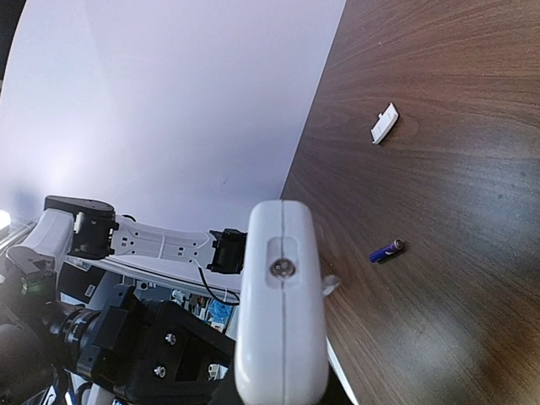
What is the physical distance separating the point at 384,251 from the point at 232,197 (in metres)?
0.555

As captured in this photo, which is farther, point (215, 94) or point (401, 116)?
point (215, 94)

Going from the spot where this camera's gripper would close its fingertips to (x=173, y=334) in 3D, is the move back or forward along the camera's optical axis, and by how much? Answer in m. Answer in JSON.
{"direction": "forward", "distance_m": 0.056}

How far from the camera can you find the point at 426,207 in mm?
234

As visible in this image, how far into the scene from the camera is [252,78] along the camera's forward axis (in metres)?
0.689

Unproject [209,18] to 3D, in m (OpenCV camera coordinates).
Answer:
(-0.168, -0.476, 0.630)

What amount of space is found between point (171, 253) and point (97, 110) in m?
0.479

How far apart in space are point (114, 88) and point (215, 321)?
33.07 inches

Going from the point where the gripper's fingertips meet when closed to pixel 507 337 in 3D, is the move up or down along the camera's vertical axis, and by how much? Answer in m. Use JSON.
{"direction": "down", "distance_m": 0.030}

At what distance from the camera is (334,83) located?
1.825 ft

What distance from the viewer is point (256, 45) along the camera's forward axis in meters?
0.667

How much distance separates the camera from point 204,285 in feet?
2.646

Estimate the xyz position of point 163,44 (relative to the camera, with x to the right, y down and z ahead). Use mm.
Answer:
(-288, -407, 631)

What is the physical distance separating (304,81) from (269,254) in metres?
0.723

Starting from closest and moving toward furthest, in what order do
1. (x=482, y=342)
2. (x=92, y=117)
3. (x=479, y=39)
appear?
(x=482, y=342) < (x=479, y=39) < (x=92, y=117)

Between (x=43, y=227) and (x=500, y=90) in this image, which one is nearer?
(x=500, y=90)

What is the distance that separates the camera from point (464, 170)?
0.197m

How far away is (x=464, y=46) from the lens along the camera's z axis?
0.211 metres

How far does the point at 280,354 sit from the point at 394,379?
222 mm

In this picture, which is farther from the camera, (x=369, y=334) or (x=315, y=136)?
(x=315, y=136)

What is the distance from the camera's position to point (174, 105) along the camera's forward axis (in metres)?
0.681

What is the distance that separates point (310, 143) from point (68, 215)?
0.489 m

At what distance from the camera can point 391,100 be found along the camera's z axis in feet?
1.081

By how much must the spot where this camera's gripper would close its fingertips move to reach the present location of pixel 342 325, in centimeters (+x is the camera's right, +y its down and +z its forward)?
(7.9, 9.3, 21.8)

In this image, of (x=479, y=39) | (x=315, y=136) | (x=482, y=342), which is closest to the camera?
(x=482, y=342)

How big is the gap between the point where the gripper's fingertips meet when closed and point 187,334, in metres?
0.085

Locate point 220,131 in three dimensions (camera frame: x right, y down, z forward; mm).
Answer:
(-138, -179, 717)
